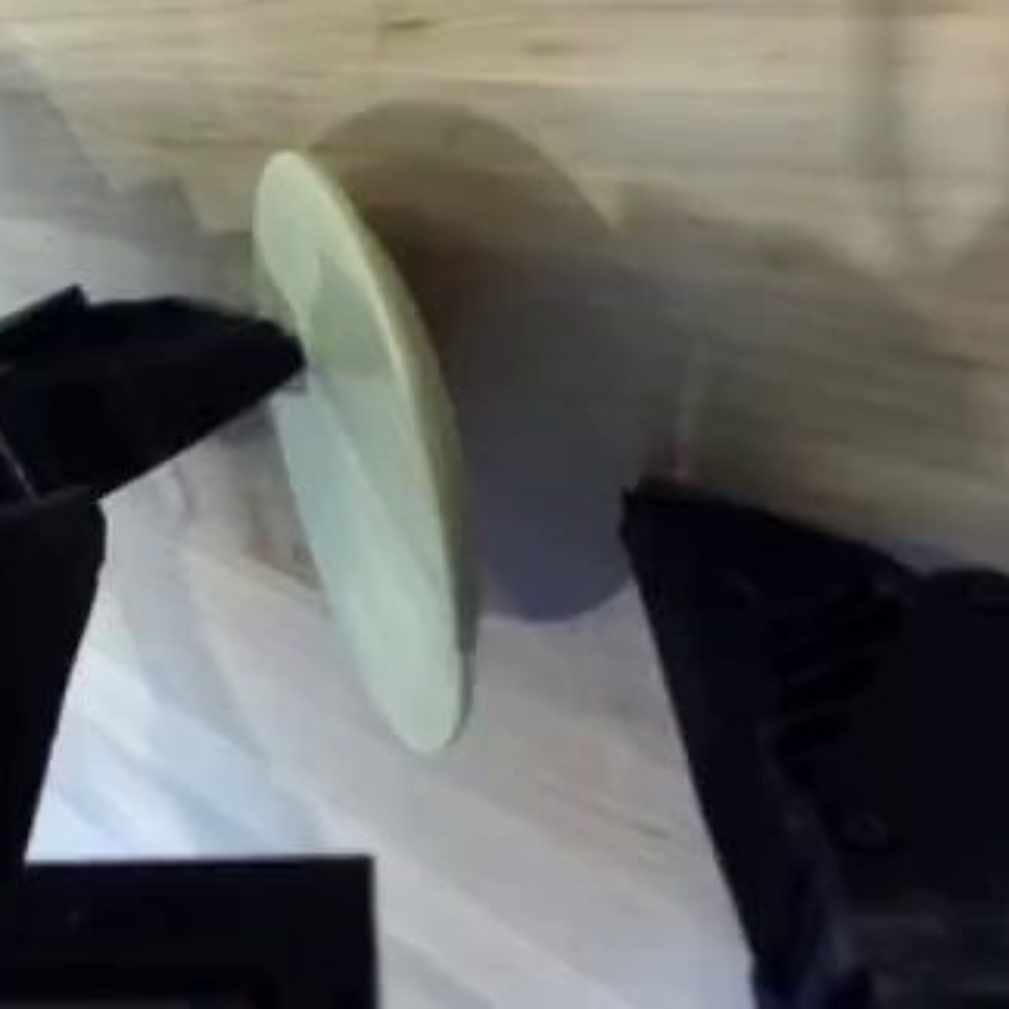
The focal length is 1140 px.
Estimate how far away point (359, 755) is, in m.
0.329
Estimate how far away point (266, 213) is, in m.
0.227
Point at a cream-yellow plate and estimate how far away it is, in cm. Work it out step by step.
Pixel: (362, 334)
Endpoints: (297, 153), (445, 745)
Span in the image = sqrt((445 - 297)^2 + (745 - 153)^2) = 610 px
Physical span ≈ 10.4 cm
Distance from the camera = focal length * physical span / span in the image = 1140 * 10.4 / 610 = 19.4 cm
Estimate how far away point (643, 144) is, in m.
0.175
